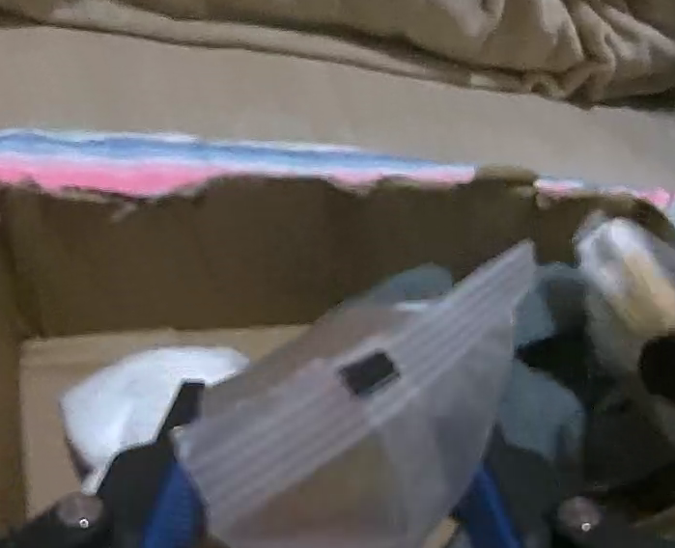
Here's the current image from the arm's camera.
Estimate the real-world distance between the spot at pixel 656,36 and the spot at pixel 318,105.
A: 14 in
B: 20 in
A
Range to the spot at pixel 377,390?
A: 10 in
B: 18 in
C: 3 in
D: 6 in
C
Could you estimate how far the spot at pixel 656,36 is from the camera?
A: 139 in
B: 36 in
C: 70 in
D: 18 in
D
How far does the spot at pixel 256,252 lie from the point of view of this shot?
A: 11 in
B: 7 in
B
